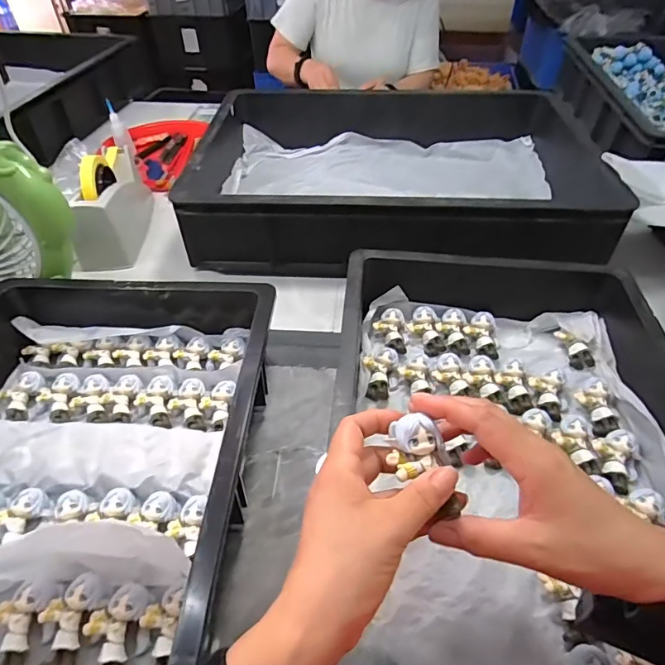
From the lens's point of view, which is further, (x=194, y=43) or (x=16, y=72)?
(x=194, y=43)

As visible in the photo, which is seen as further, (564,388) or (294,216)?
(294,216)

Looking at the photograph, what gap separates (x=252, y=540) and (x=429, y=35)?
1.19m

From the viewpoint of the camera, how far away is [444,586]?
1.179 feet

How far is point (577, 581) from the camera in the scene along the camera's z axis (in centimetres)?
23.8

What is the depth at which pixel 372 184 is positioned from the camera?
821mm

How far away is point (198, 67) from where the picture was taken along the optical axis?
81.96 inches

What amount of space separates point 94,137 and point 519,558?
928 mm

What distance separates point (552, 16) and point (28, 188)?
5.740 feet

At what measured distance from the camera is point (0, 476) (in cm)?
40.1

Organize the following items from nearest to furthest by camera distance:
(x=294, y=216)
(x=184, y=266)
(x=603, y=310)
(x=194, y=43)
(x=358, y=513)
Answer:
(x=358, y=513)
(x=603, y=310)
(x=294, y=216)
(x=184, y=266)
(x=194, y=43)

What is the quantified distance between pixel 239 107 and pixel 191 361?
536 millimetres

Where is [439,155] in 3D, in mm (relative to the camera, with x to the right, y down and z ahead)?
(199, -330, 863)

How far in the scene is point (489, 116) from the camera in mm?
821

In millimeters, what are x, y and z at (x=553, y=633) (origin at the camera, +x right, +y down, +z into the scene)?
(164, 223, 343)

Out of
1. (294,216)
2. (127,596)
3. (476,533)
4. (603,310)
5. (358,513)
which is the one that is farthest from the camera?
(294,216)

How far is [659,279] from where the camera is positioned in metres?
0.64

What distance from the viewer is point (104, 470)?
40.1cm

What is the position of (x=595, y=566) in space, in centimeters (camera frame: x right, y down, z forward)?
(13.5, 12.0, 23.7)

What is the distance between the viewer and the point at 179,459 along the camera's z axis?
40.7cm

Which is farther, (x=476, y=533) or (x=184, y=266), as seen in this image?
(x=184, y=266)

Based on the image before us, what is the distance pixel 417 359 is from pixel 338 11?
0.98 metres

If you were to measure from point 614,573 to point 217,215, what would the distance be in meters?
0.53
